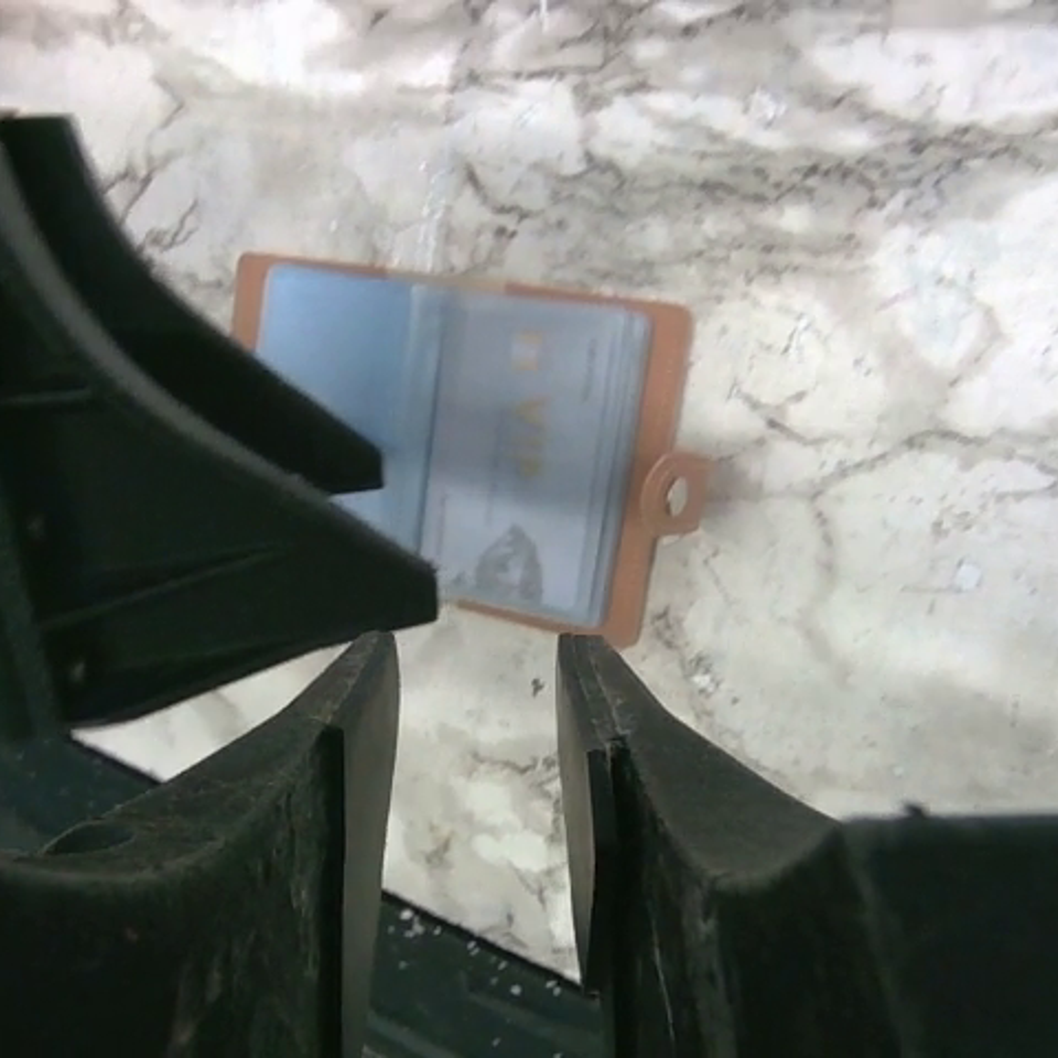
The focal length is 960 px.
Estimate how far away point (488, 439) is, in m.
0.297
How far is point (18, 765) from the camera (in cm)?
40.5
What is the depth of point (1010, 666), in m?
0.254
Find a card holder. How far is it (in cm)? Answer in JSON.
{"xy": [505, 384], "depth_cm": 29.8}
